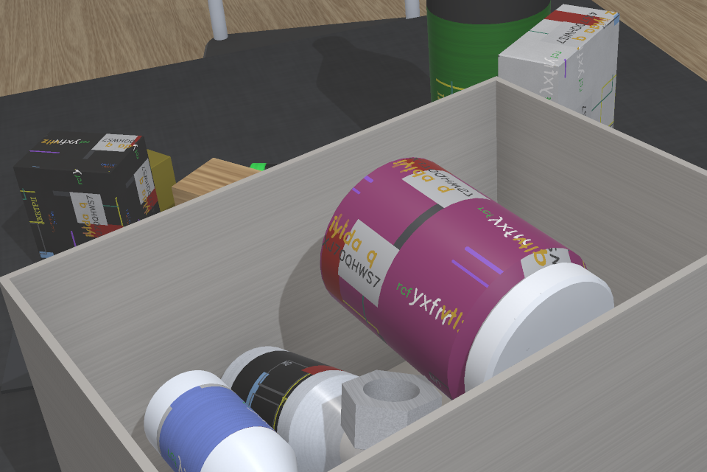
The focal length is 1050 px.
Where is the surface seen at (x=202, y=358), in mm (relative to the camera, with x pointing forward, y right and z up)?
(562, -81, -66)

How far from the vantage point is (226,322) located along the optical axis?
1.843 feet

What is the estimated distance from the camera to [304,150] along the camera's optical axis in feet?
2.990

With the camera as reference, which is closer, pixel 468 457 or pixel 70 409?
pixel 468 457

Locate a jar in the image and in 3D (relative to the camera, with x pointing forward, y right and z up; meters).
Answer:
[452,275], at (0.443, 0.042, -0.017)

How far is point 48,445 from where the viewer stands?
24.76 inches

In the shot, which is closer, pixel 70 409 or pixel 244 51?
pixel 70 409

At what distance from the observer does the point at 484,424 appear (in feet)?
1.295

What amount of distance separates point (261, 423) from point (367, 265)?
3.47 inches

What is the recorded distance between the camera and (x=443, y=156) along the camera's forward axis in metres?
0.606

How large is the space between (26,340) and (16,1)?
3537 millimetres

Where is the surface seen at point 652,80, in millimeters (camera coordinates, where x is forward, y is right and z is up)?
(967, 275, 143)

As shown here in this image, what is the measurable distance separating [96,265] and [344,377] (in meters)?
0.130

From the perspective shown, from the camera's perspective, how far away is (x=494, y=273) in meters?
0.434

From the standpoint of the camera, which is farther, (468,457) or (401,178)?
(401,178)

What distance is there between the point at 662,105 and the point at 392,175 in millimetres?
508

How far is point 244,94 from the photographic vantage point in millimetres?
1018

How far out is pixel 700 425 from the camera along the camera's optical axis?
49.9 cm
